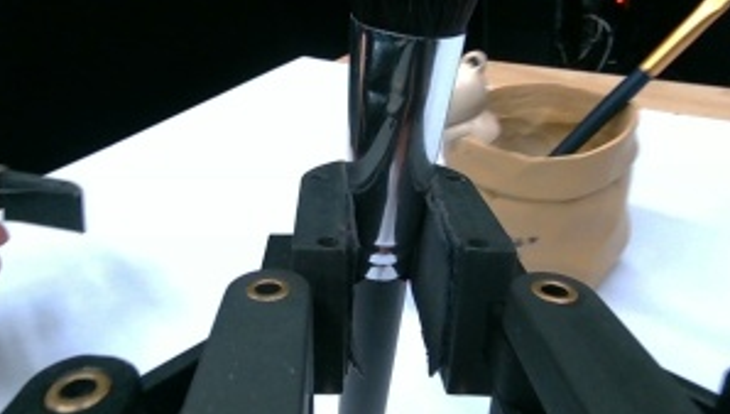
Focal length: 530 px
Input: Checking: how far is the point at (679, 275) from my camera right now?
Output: ~24.2 cm
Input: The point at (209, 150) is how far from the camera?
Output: ~44.5 cm
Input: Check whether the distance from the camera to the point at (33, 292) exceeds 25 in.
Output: no
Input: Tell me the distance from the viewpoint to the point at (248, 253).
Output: ~31.1 cm
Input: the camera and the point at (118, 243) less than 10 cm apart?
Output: no
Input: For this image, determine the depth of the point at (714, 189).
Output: ~28.9 cm
